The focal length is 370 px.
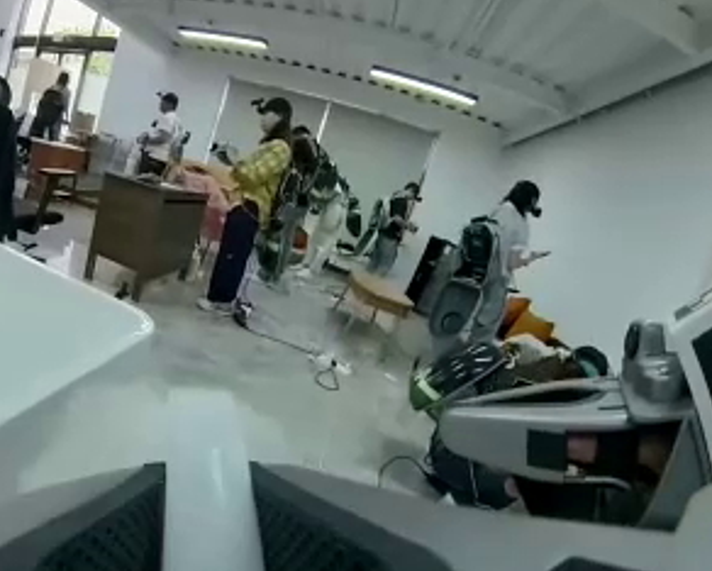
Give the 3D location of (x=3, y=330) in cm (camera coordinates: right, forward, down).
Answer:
(-87.8, 64.3, 12.3)

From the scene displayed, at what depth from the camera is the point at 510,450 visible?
18.7 centimetres

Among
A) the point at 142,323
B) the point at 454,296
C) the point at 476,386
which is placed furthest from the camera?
the point at 454,296

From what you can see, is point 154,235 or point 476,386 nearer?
point 476,386

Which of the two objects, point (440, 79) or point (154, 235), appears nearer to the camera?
point (154, 235)

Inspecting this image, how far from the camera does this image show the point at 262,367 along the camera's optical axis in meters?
1.905

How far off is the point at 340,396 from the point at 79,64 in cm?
588.6

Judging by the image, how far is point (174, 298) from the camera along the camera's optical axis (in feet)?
7.309

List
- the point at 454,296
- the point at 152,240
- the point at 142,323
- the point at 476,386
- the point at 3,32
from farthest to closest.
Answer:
the point at 3,32, the point at 454,296, the point at 152,240, the point at 476,386, the point at 142,323

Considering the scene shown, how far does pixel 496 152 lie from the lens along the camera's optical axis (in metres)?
5.269

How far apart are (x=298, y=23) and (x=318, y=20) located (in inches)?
7.88

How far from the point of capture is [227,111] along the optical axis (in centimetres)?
484.2

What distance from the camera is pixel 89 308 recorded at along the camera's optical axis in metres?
0.674

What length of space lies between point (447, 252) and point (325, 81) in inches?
111.05

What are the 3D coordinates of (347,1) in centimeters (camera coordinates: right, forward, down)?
(13.0, 304.8, -257.8)

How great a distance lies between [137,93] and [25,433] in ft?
19.233

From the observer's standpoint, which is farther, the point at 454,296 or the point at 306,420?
the point at 454,296

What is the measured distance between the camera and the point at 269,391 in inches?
67.69

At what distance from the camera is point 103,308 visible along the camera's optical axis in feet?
2.252

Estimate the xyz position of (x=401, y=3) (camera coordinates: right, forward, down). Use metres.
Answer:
(0.578, 2.948, -2.394)

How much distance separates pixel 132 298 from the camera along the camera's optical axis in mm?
1920

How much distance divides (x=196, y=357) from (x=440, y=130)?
4.745 m

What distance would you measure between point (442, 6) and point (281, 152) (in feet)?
6.788
